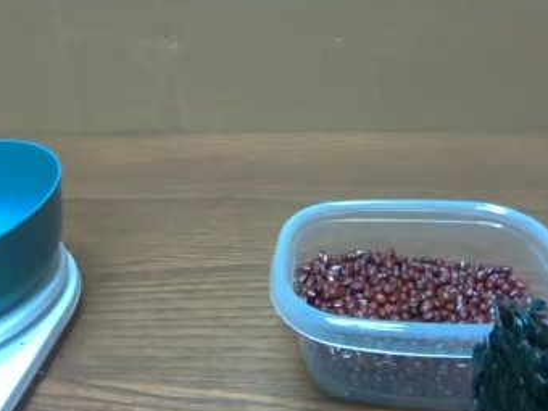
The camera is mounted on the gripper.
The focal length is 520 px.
If the white scale at 21,336 were shoved to the left across the picture, would it head toward the edge or the middle?
the edge

To move the white scale at 21,336 toward the middle of the image, do I slide it right or left?
right

